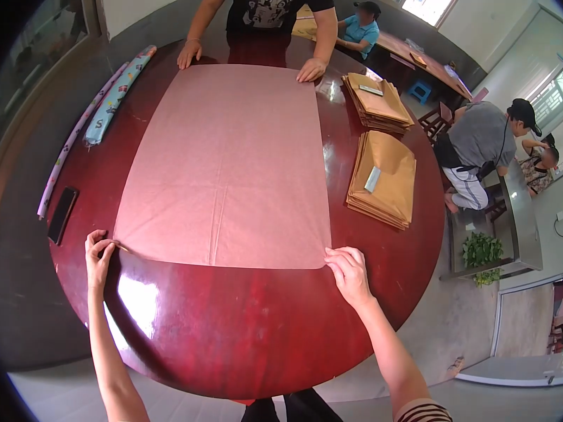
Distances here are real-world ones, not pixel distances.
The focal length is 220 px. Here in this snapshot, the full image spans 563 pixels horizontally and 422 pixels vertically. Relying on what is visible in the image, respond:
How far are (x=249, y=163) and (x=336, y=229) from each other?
0.844 ft

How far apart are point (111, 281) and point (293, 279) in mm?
408

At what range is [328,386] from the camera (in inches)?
40.94

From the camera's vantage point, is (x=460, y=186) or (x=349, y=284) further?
(x=460, y=186)

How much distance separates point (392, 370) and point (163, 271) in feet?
1.58

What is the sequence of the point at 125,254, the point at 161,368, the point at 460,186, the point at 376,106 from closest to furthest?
the point at 161,368
the point at 125,254
the point at 376,106
the point at 460,186

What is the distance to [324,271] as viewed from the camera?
431 mm

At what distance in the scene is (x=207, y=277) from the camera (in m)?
0.40

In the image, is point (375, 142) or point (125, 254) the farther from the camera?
point (375, 142)

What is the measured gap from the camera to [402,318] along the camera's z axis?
0.41 metres

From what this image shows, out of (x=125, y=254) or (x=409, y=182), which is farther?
(x=409, y=182)

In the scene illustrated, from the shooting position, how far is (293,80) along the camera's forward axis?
2.218ft

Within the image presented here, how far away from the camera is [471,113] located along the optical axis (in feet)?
2.54

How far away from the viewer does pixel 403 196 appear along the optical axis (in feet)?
1.68

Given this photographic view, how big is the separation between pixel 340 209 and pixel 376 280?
18.6 cm

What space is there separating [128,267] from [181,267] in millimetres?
132

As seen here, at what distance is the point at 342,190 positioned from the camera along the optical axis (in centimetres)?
51.3

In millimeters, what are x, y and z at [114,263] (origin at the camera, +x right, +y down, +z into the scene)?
(-373, 113, 365)

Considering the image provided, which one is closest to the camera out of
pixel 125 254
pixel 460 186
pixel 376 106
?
pixel 125 254

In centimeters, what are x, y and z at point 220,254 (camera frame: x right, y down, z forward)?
(-12.3, 8.5, 41.8)

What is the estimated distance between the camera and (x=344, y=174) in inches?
20.90

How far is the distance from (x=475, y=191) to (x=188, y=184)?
1547 millimetres

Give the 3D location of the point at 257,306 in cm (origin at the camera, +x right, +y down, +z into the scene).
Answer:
(-4.8, 18.5, 39.2)
